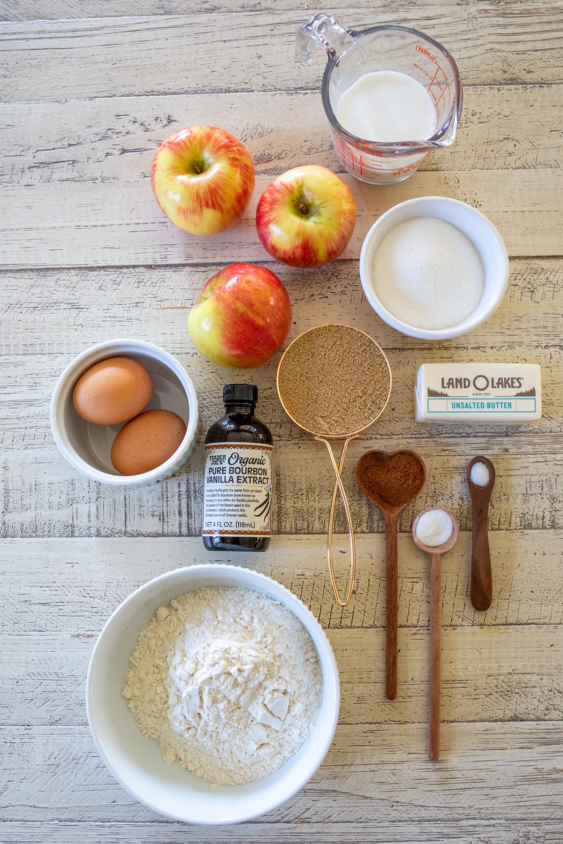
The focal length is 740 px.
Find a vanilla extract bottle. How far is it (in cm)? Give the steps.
Pixel: (237, 475)
Edges: (235, 549), (240, 384)
Span in pixels = √((240 − 235)² + (549 − 384)²) = 165 px
Actual span ≈ 10.9 cm
Distance from the camera = focal length × actual span ÷ span in pixels = 740 × 10.9 ÷ 165 = 48.9 cm
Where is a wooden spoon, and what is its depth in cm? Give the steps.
Pixel: (435, 625)
Edges: (433, 759), (437, 507)
Span in pixels = √((437 − 433)² + (759 − 507)²) = 252 px
Actual span ≈ 17.3 cm
Distance from the camera = focal length × actual span ÷ span in pixels = 740 × 17.3 ÷ 252 = 50.8 cm
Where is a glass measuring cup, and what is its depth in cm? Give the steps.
Pixel: (380, 58)
Edges: (321, 12), (424, 160)
Span in pixels = √((424 − 321)² + (160 − 12)²) = 180 px
Actual span ≈ 12.4 cm
Distance from the camera = focal length × actual span ÷ span in pixels = 740 × 12.4 ÷ 180 = 51.0 cm
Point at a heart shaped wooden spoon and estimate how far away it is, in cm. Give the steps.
Pixel: (390, 499)
Edges: (390, 700), (391, 451)
Span in pixels = √((391 − 390)² + (700 − 451)²) = 249 px
Actual span ≈ 17.4 cm
Distance from the camera = focal length × actual span ÷ span in pixels = 740 × 17.4 ÷ 249 = 51.7 cm
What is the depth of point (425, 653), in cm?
51.7
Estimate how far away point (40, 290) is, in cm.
54.9
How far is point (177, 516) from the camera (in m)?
0.530
